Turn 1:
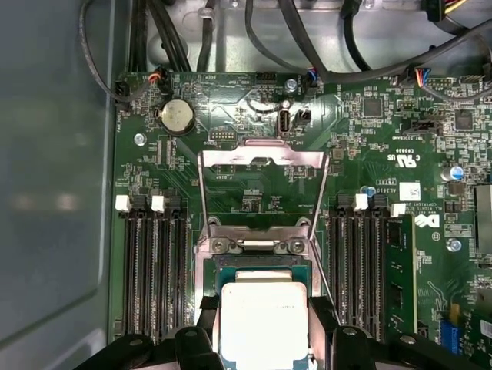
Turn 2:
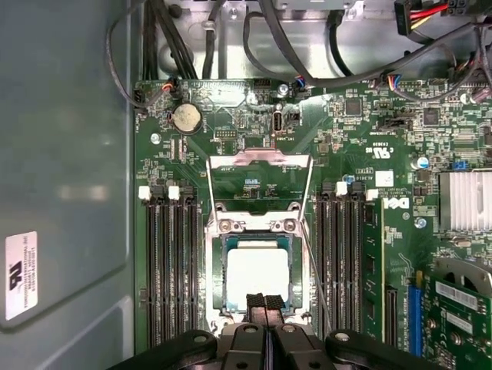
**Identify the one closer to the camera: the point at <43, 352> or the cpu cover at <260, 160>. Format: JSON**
{"value": "point at <43, 352>"}

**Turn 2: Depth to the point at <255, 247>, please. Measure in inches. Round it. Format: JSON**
{"value_in": 9}

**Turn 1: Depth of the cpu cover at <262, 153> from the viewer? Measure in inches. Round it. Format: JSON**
{"value_in": 6}

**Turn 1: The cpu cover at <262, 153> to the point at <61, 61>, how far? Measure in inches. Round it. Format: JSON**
{"value_in": 4}

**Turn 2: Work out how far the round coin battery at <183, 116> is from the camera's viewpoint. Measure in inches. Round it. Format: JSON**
{"value_in": 9}

